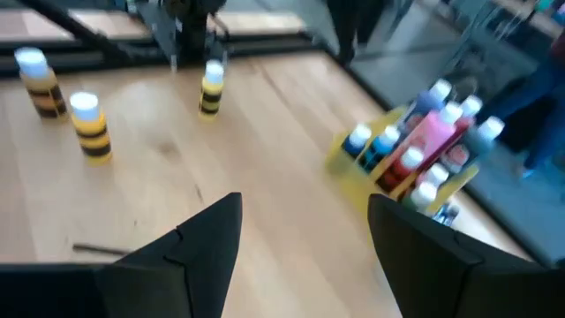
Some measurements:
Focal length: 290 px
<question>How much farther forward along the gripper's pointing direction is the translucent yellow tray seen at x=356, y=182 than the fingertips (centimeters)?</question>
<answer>34.0 centimetres</answer>
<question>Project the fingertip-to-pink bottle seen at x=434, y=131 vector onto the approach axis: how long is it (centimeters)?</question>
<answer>34.5 centimetres</answer>
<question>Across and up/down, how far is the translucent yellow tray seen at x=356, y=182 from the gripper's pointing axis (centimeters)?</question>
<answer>right 11.4 centimetres / down 15.4 centimetres</answer>
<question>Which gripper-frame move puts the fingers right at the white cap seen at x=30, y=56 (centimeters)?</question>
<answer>left 31.2 centimetres / up 4.7 centimetres / forward 26.5 centimetres</answer>
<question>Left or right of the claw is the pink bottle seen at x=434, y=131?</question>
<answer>right</answer>
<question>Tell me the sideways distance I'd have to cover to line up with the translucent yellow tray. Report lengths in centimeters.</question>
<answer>right 11.4 centimetres</answer>
